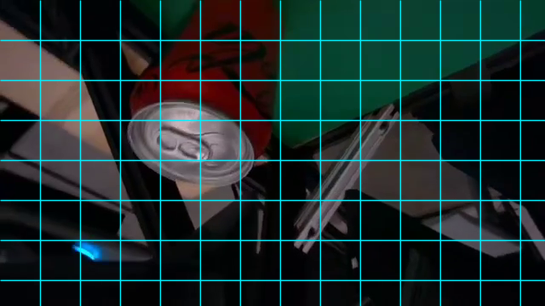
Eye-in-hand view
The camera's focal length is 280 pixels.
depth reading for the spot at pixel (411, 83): 22.3 cm
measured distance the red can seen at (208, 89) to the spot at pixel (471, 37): 19.4 cm
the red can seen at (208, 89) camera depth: 10.5 cm
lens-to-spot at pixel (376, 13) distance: 18.5 cm
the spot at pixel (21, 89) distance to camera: 25.9 cm
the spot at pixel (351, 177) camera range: 24.1 cm
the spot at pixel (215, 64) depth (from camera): 11.2 cm
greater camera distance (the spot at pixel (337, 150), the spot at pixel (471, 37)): the spot at pixel (337, 150)
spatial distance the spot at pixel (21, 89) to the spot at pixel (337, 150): 30.9 cm
